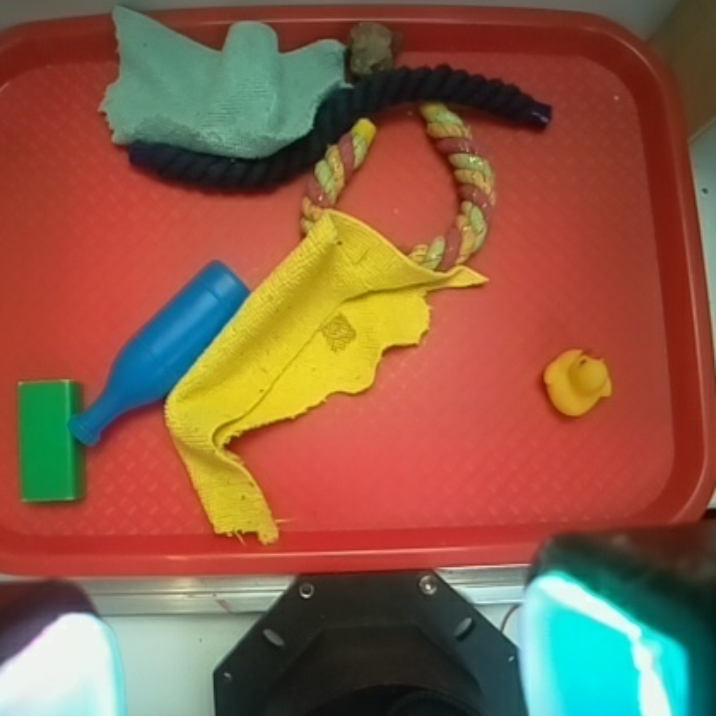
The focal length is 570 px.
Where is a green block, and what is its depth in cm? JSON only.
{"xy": [50, 440], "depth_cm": 27.1}
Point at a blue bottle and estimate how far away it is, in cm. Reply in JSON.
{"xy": [161, 351], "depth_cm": 26.7}
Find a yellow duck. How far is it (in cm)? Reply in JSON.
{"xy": [576, 380], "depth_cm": 28.1}
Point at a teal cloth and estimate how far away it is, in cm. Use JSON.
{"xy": [219, 88], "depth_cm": 28.1}
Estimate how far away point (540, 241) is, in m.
0.298
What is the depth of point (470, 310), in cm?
29.4
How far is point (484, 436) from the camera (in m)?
0.290
